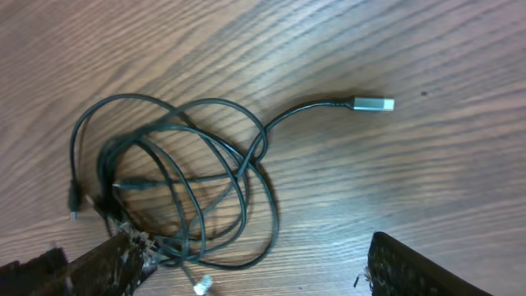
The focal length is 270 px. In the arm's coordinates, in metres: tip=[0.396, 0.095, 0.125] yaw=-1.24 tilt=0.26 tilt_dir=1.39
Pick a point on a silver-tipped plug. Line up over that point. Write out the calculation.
Silver-tipped plug: at (372, 104)
Spot straight below the gripper: (297, 142)
Error right in the picture ≈ 0.053 m
Error up in the picture ≈ 0.035 m
Picture right, in the arm's axes = (cos(yaw), sin(yaw)) = (cos(-1.24), sin(-1.24)) = (0.325, -0.946)
Picture up, in the arm's axes = (-sin(yaw), cos(yaw)) = (0.946, 0.325)
Move = error right × picture right + error up × picture up = 0.053 × (0.325, -0.946) + 0.035 × (0.946, 0.325) = (0.050, -0.039) m
Target = tip + move = (0.396, 0.095) + (0.050, -0.039) = (0.446, 0.056) m
Distance to move = √(0.050² + (-0.039)²) = 0.063 m
Lined up already (within 0.02 m)? 0.063 ≥ 0.02, so no
